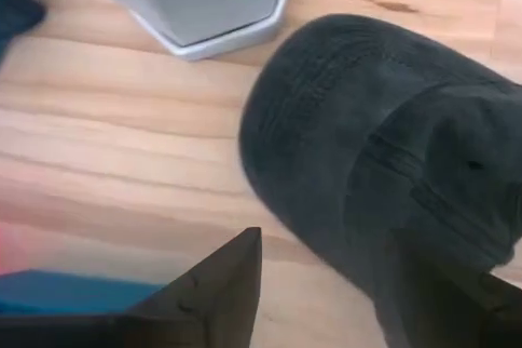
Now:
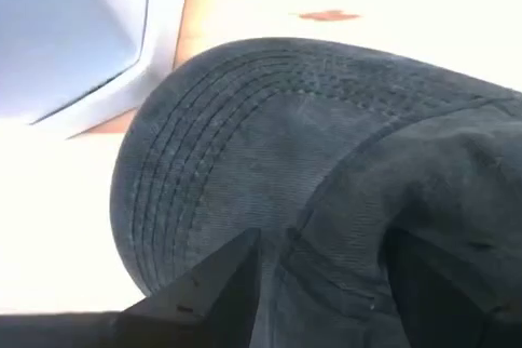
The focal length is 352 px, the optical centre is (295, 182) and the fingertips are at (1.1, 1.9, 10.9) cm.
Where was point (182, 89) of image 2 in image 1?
[307, 42]
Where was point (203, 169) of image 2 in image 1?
[319, 93]
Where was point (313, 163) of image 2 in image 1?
[388, 100]
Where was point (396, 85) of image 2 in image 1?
[439, 63]
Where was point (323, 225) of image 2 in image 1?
[394, 134]
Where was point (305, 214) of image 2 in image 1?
[382, 127]
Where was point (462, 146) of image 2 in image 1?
[476, 103]
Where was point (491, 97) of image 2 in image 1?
[492, 80]
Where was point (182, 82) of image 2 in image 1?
[307, 37]
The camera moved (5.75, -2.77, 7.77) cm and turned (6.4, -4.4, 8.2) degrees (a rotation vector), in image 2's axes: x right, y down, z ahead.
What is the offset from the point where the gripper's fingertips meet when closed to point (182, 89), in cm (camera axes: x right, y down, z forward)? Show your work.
In image 1: (307, 42)
Lens distortion: small
With the camera's turn undone = (307, 42) rotated by (-6.4, 4.4, -8.2) degrees = (316, 83)
Shift in x = 316 - 182 = 134 px
Pixels from centre = 316 - 295 = 21 px
Depth = (focal length × move right - pixels from centre × move ahead) / shift = (352 × 5.75 - 21 × 7.77) / 134 = (2024 - 163.17) / 134 = 1860.83 / 134 = 13.9 cm
Right of the camera = (x - centre x) × depth / focal length = (182 - 295) × 13.9 / 352 = -4.5 cm
Down from the camera = (y - centre y) × depth / focal length = (89 - 182) × 13.9 / 352 = -3.7 cm
Offset = (right, down, depth) - fingertips = (-4.5, -3.7, 13.9) - (1.1, 1.9, 10.9) = (-5.6, -5.6, 3.0) cm
If I closed now, would that point be between the fingertips? no
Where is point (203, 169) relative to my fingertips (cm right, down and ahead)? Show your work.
In image 1: (319, 93)
Lens distortion: small
With the camera's turn undone = (319, 93) rotated by (-6.4, 4.4, -8.2) degrees = (335, 129)
Shift in x = 335 - 203 = 132 px
Pixels from centre = 335 - 295 = 40 px
Depth = (focal length × move right - pixels from centre × move ahead) / shift = (352 × 5.75 - 40 × 7.77) / 132 = (2024 - 310.8) / 132 = 1713.2 / 132 = 13.0 cm
Right of the camera = (x - centre x) × depth / focal length = (203 - 295) × 13.0 / 352 = -3.4 cm
Down from the camera = (y - centre y) × depth / focal length = (169 - 182) × 13.0 / 352 = -0.5 cm
Offset = (right, down, depth) - fingertips = (-3.4, -0.5, 13.0) - (1.1, 1.9, 10.9) = (-4.5, -2.4, 2.1) cm
If I closed now, would that point be between the fingertips? no
